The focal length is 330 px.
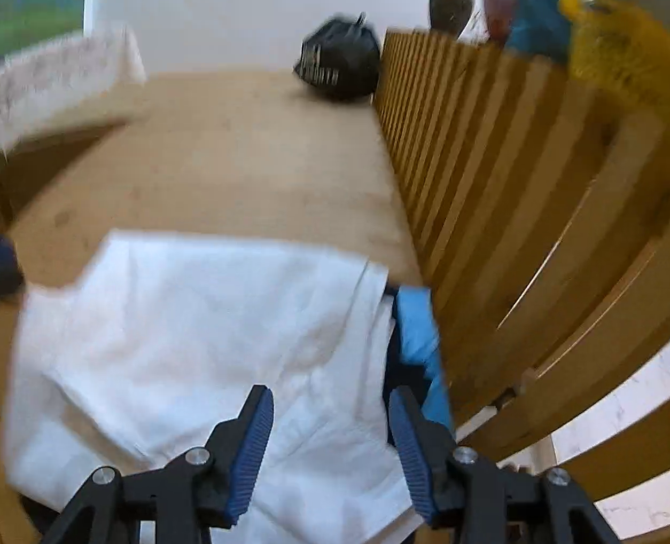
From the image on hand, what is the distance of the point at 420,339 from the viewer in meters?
0.251

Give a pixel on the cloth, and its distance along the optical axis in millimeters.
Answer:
[201, 337], 185 millimeters

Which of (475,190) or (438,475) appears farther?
(475,190)

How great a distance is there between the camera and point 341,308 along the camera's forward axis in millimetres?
205

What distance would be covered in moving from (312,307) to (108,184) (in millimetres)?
514

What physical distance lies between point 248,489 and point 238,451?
1.2cm

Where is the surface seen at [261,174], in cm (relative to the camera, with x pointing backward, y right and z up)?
(-53.1, -12.3, 16.6)

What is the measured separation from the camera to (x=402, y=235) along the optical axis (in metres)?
0.463

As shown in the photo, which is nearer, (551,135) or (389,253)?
(551,135)

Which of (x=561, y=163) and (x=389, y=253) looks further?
(x=389, y=253)

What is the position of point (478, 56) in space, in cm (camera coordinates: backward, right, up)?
(-28.3, 15.8, 24.5)

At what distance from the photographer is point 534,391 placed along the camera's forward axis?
6.76 inches

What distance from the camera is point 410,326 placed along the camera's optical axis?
256 millimetres

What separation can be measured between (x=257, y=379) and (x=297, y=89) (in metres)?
1.095

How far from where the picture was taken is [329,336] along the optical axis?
7.75 inches

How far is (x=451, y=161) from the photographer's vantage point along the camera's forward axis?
1.177 ft

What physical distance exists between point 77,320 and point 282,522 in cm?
18.1

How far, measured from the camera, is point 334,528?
0.407 feet
